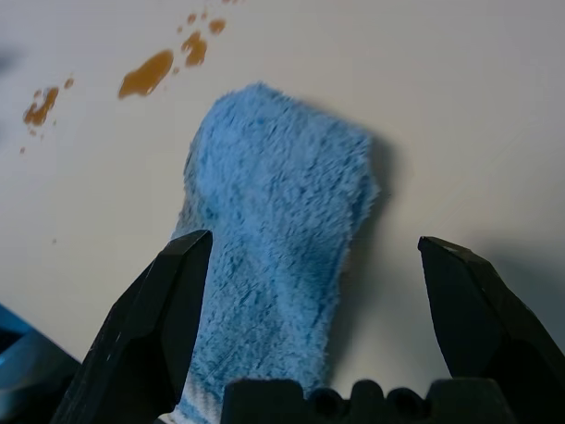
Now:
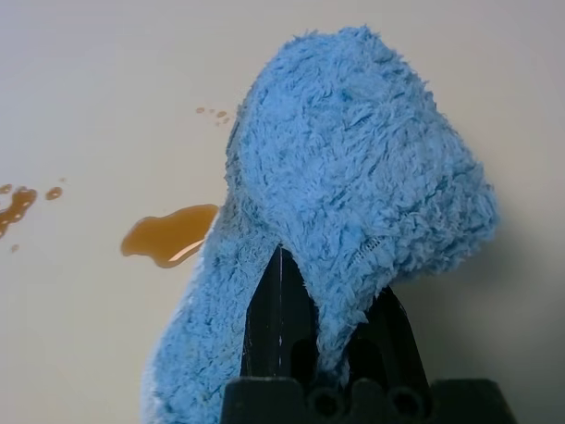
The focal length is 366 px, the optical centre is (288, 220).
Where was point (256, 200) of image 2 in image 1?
moved
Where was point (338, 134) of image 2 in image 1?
moved
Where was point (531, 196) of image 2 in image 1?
out of view
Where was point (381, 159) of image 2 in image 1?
moved
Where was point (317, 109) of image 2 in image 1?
moved
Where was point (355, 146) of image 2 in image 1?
moved
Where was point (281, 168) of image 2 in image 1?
moved
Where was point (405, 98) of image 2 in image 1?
moved
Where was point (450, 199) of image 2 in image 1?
moved
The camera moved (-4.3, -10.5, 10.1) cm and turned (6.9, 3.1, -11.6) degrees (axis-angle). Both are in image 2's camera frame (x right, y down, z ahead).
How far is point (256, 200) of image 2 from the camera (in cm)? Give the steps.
Same point in image 1: it moved, so can't triangulate
Estimated depth ≈ 9.5 cm
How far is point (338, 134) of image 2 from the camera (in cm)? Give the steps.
Same point in image 1: it moved, so can't triangulate
Estimated depth ≈ 8.4 cm
